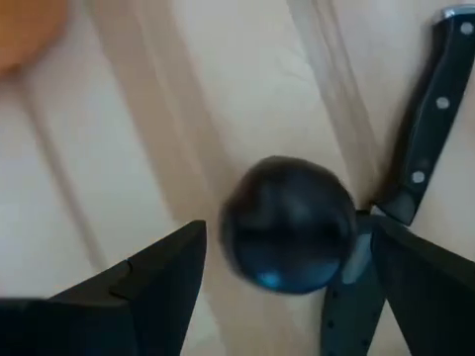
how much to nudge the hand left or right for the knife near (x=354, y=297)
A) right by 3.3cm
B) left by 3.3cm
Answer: A)
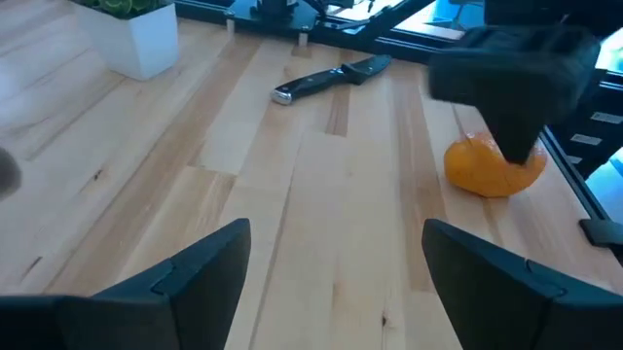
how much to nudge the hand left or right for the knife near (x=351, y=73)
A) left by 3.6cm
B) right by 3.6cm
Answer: B)
